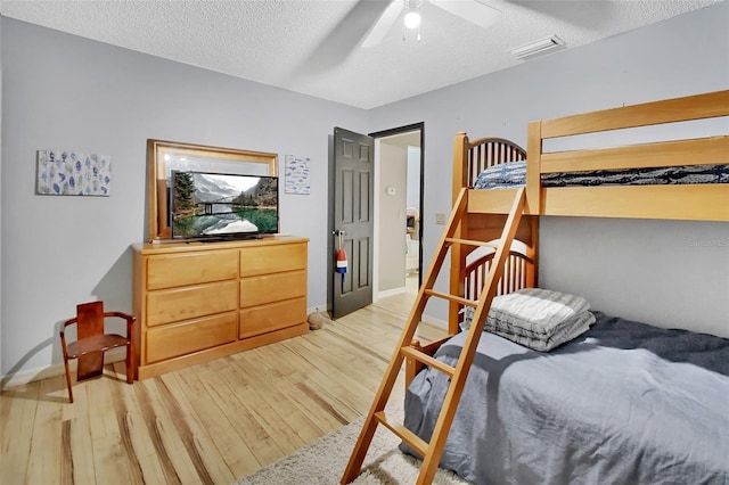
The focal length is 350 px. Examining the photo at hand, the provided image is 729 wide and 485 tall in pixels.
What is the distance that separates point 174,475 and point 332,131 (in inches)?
132

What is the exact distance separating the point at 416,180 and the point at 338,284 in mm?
4234

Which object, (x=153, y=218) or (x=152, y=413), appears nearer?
(x=152, y=413)

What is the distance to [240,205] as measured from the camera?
3.12 metres

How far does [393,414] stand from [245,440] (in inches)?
33.0

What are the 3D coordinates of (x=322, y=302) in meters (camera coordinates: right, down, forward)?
(-0.48, 0.69, 4.00)

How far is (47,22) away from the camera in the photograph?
2287 mm

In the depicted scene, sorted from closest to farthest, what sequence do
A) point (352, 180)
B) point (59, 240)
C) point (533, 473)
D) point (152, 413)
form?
point (533, 473) → point (152, 413) → point (59, 240) → point (352, 180)

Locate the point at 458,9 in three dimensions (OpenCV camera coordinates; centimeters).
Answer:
(49, -121, 179)

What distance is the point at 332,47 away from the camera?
8.47 feet

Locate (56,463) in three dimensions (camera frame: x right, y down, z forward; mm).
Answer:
(-1462, 1051, 1644)

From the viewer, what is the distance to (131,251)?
2754mm

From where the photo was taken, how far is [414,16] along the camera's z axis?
1897mm

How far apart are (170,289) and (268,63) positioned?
1.98m

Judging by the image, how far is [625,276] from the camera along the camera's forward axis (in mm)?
2285

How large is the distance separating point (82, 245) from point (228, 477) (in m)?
2.03

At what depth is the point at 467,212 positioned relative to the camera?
6.47ft

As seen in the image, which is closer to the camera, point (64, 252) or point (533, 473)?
point (533, 473)

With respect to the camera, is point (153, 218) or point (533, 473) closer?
point (533, 473)

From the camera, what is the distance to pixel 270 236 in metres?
3.40

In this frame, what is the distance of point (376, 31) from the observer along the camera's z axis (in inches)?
78.9

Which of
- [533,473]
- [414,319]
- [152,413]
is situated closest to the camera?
[533,473]

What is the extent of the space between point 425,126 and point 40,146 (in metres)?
3.17
